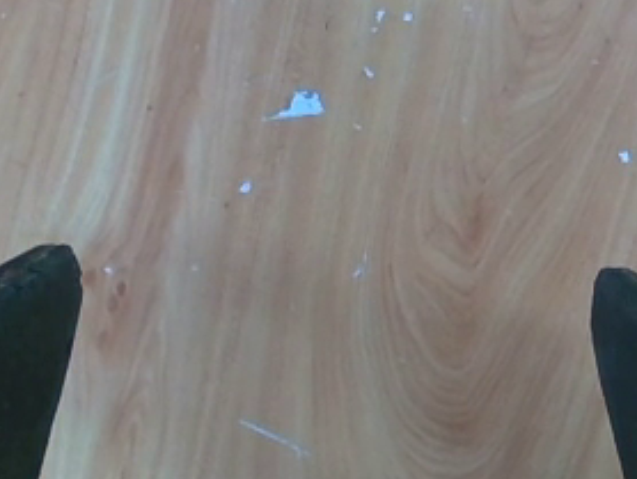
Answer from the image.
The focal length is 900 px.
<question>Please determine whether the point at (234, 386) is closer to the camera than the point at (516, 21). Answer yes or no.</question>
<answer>No.</answer>
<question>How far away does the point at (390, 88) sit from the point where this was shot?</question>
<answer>Somewhere near 23.9 centimetres.</answer>
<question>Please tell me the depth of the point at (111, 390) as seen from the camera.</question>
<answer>27.5 centimetres, roughly.</answer>
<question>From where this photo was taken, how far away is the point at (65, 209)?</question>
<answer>That's 27.4 centimetres.</answer>
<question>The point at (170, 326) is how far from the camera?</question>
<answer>That's 26.6 centimetres.</answer>
